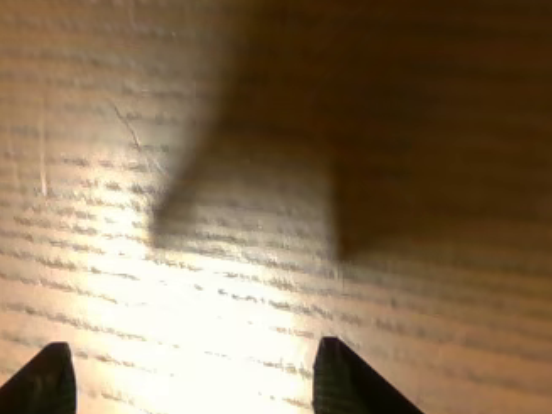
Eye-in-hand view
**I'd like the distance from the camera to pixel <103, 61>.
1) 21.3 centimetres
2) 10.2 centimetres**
2

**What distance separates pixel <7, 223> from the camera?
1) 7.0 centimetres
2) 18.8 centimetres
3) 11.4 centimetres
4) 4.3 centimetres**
3

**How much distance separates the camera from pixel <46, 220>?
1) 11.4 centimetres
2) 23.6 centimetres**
1

